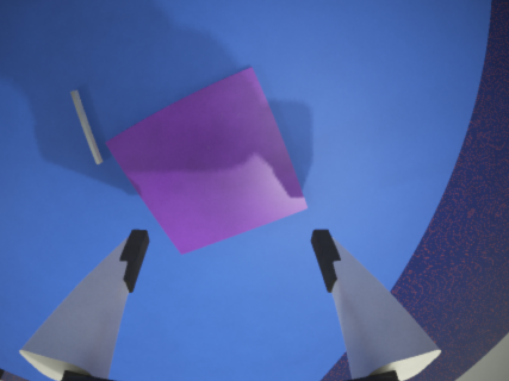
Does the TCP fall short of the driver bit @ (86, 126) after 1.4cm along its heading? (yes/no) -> Yes.
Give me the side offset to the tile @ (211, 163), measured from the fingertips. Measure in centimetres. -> left by 1.0
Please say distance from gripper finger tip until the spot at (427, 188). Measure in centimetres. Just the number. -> 13.8
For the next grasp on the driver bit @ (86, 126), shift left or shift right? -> left
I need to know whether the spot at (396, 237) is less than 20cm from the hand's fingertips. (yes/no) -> Yes.
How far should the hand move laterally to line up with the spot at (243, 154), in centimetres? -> right by 0.7
